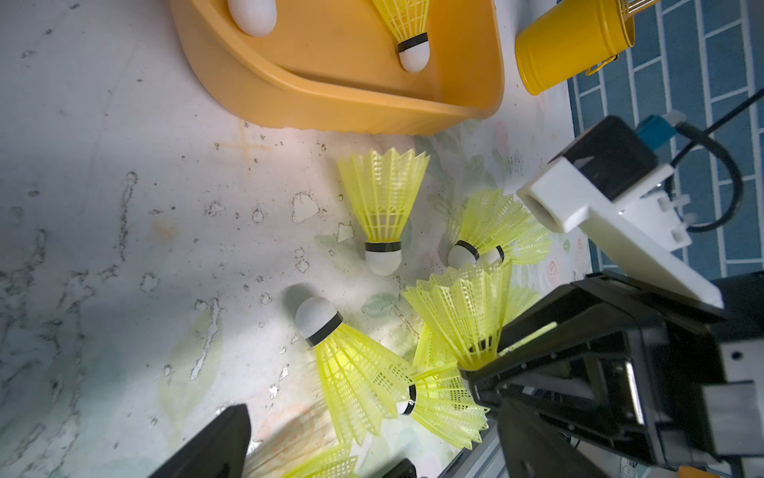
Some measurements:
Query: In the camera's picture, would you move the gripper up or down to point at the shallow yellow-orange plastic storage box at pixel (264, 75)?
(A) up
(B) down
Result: A
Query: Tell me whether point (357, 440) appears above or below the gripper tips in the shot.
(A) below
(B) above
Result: A
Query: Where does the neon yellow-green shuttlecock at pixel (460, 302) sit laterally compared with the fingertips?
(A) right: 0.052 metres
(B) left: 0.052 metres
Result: A
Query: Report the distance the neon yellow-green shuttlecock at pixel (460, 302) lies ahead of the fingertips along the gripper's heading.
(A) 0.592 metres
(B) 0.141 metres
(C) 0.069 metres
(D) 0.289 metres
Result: C
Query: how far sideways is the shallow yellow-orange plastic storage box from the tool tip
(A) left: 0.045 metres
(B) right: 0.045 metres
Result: A
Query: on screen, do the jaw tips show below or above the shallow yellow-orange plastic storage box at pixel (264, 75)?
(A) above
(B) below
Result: B
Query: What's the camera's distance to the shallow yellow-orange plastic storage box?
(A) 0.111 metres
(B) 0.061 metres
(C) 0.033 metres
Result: A
